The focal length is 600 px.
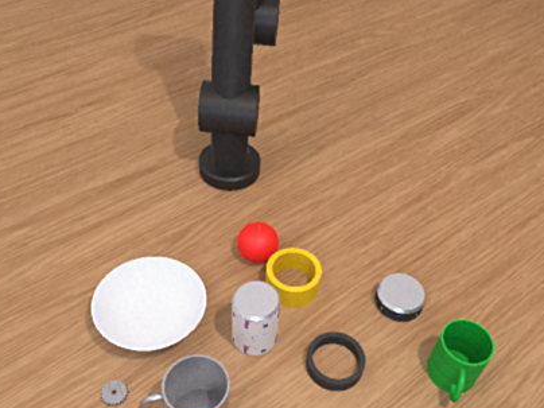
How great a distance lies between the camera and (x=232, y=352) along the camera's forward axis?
0.964m

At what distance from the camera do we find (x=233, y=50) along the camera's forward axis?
3.471 ft

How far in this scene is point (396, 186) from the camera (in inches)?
49.42

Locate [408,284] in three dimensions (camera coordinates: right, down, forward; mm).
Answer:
(238, 141, 1033)

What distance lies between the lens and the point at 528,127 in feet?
4.666

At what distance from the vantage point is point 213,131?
1.135m

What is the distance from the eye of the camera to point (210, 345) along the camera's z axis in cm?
97.1

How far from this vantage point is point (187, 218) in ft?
3.809

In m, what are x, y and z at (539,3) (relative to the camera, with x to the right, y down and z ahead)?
(0.827, -0.620, 1.861)

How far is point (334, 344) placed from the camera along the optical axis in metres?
0.983

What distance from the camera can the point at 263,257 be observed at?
1057 mm

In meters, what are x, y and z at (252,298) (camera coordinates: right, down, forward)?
(-0.030, 0.144, 0.907)
